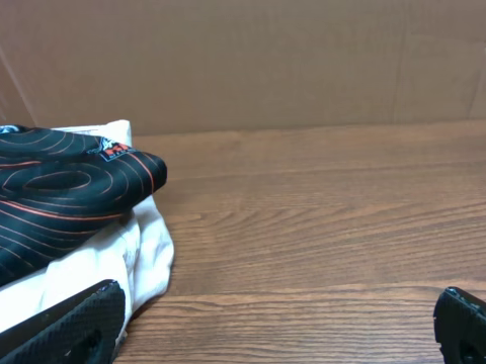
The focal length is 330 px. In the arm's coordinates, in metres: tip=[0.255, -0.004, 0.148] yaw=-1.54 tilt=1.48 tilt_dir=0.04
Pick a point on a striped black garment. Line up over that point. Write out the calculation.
Striped black garment: pixel (51, 182)
Where the gripper would land: below the picture
Error right in the picture ~ -0.188 m
Error up in the picture ~ 0.158 m
Picture right, in the arm's axes = (cos(yaw), sin(yaw)) = (cos(-1.54), sin(-1.54)) = (0.031, -1.000)
Picture up, in the arm's axes = (-sin(yaw), cos(yaw)) = (1.000, 0.031)
Move = error right * picture right + error up * picture up = -0.188 * (0.031, -1.000) + 0.158 * (1.000, 0.031) = (0.152, 0.193) m
Target = tip + move = (0.255, -0.004) + (0.152, 0.193) = (0.407, 0.189) m
Length of the move = sqrt(0.152**2 + 0.193**2) = 0.246 m
Already lined up (within 0.02 m)? 0.246 >= 0.02, so no
